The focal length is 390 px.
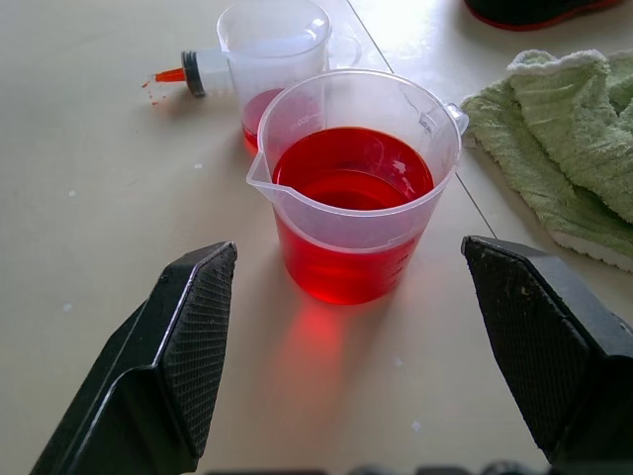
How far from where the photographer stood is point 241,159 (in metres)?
0.308

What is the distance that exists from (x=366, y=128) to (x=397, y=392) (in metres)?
0.151

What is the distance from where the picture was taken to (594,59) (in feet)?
0.870

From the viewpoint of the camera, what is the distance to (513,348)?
0.078m

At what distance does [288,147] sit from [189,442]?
171 mm

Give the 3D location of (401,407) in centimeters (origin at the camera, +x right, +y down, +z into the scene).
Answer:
(4.8, 9.5, 21.2)

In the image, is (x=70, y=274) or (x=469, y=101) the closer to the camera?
(x=70, y=274)

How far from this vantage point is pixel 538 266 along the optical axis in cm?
7.3

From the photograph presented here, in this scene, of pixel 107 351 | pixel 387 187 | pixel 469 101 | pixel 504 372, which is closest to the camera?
pixel 107 351

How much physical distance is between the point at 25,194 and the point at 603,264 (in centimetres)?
41.8

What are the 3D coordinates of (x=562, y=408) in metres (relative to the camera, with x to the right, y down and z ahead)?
(0.042, 0.029, 0.064)

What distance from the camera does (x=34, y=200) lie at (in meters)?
0.286

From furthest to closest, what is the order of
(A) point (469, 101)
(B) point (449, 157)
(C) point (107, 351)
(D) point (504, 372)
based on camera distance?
(A) point (469, 101)
(B) point (449, 157)
(D) point (504, 372)
(C) point (107, 351)

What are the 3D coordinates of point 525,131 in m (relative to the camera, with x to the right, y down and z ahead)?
(0.167, -0.082, 0.303)

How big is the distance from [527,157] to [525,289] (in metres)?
0.259

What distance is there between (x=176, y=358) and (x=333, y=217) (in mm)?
104

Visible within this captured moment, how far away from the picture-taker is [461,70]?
369mm

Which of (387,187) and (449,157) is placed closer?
(449,157)

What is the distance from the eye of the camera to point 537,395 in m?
0.070

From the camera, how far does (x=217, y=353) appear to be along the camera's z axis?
0.081 metres

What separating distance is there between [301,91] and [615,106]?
0.280 m

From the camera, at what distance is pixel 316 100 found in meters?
0.207
